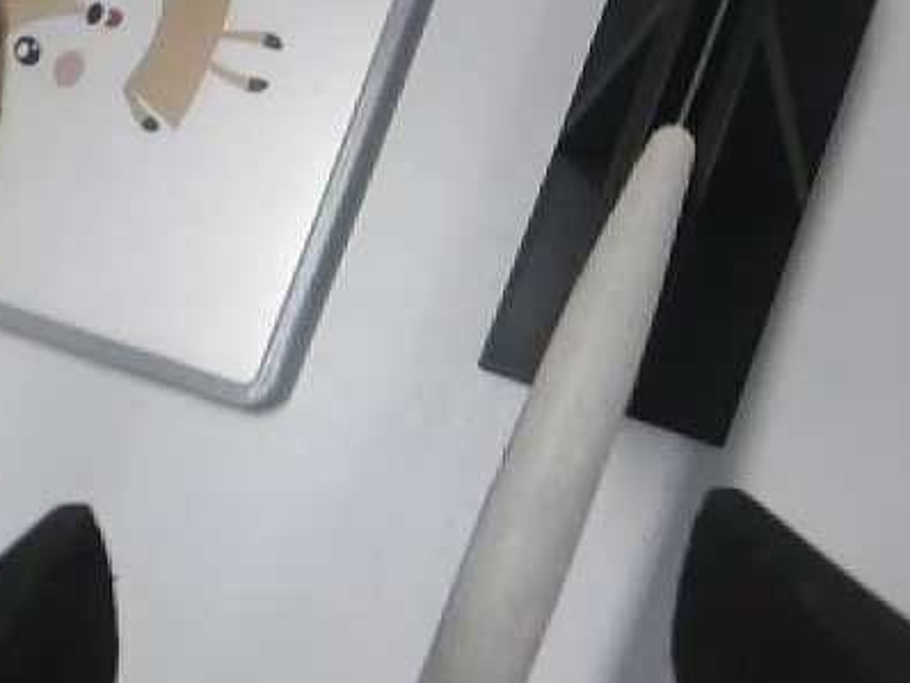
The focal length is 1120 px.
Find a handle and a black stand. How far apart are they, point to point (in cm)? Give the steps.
Handle: at (529, 526), depth ≈ 19.5 cm
Black stand: at (753, 183), depth ≈ 32.5 cm
Offset in the image plane ≈ 11.2 cm
Depth offset = 32.5 - 19.5 = 13.0 cm
Total distance = sqrt(offset in the image plane^2 + depth offset^2) = sqrt(11.2^2 + 13.0^2) = 17.2 cm
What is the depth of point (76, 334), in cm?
36.9
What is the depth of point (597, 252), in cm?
20.5
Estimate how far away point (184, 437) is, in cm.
36.3
